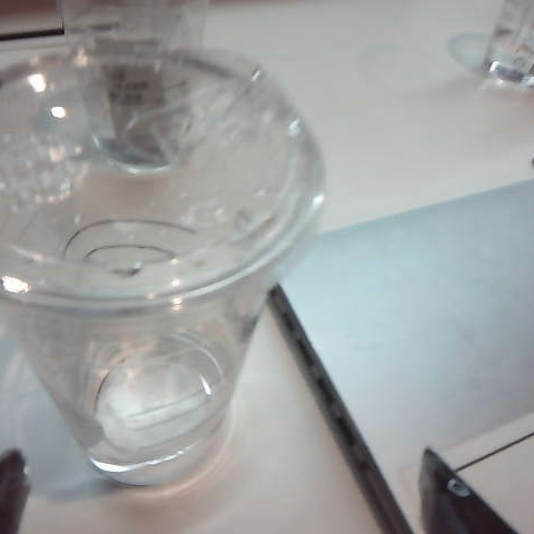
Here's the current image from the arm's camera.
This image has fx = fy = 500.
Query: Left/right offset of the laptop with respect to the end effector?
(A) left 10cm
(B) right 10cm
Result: (B) right 10cm
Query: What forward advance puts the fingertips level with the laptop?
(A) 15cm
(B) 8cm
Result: (A) 15cm
